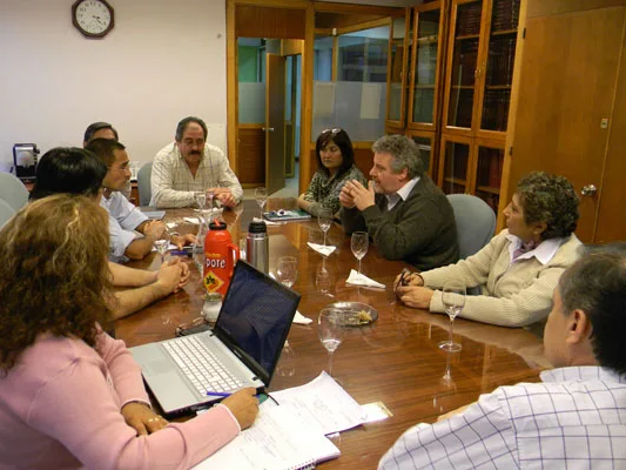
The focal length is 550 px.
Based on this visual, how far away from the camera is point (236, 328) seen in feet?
4.63

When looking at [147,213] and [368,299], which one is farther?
[147,213]

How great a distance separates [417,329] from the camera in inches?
66.0

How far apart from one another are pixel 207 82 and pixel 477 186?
2.58 metres

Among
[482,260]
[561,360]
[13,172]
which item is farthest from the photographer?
[13,172]

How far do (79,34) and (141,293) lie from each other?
3.62 metres

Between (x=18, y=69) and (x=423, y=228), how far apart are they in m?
3.76

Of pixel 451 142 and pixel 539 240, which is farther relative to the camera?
pixel 451 142

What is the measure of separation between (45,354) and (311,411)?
1.82 ft

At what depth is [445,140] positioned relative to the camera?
201 inches

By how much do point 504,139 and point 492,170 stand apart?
13.7 inches

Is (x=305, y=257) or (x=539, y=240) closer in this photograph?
(x=539, y=240)

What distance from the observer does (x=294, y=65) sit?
26.1 feet

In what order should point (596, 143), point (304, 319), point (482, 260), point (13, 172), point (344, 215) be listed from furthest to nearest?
point (13, 172)
point (596, 143)
point (344, 215)
point (482, 260)
point (304, 319)

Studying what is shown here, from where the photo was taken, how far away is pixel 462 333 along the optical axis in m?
1.67

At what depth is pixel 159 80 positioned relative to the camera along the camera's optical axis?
191 inches

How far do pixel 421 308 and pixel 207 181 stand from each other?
236 cm

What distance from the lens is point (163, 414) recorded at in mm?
1177

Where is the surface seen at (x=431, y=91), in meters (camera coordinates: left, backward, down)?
(-1.12, -5.25, -1.36)

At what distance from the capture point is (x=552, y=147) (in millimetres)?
3830

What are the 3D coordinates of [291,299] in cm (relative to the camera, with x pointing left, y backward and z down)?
(5, -127, 15)

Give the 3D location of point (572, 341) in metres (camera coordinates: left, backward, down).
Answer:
(-0.47, -1.00, 0.19)

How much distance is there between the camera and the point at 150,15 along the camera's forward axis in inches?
186
